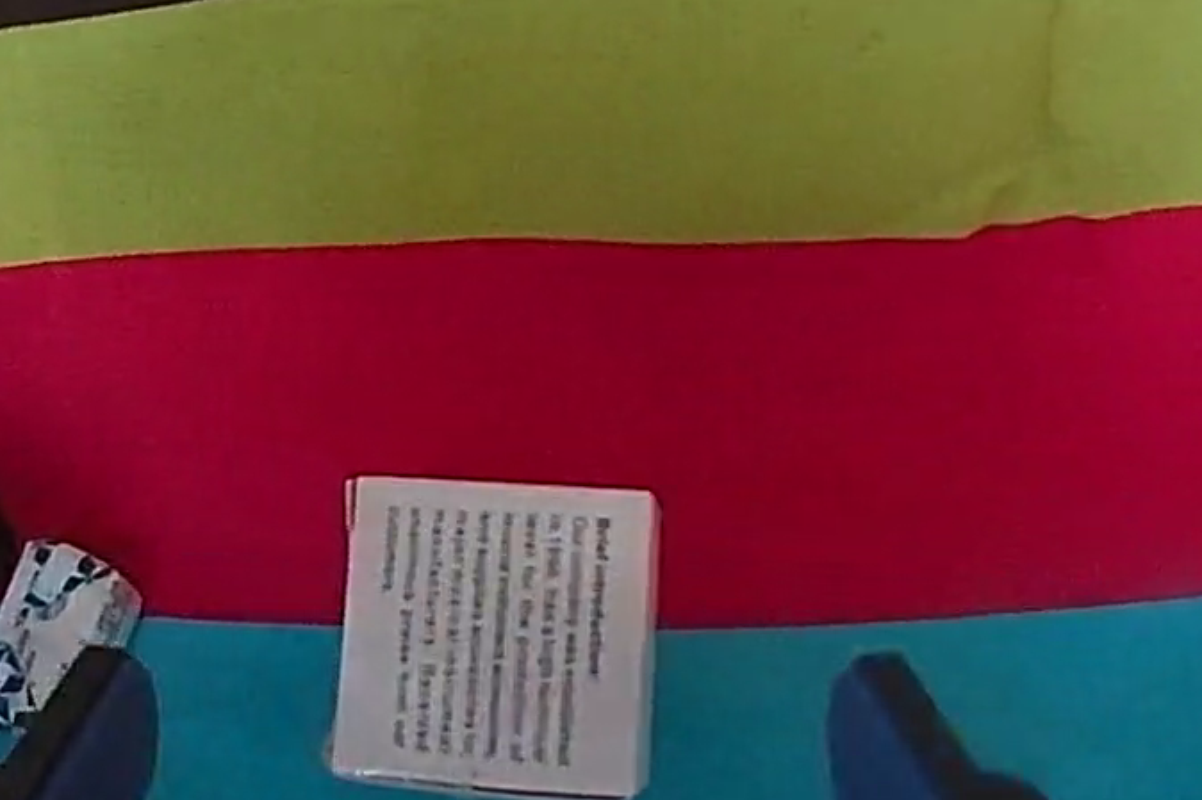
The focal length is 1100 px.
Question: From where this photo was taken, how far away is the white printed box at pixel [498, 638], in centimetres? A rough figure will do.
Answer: From the viewpoint of this photo, the white printed box at pixel [498, 638] is 14 centimetres away.

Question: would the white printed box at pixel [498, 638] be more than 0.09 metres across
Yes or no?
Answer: no

